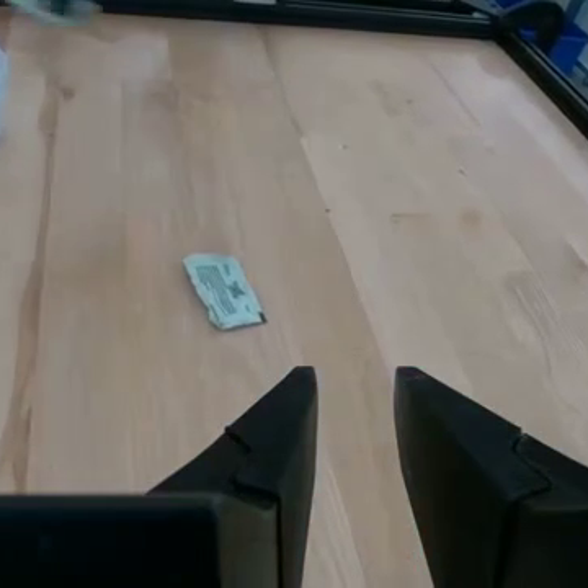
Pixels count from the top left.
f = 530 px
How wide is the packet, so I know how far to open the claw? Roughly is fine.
3 cm.

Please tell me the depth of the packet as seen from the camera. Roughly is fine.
32 cm.

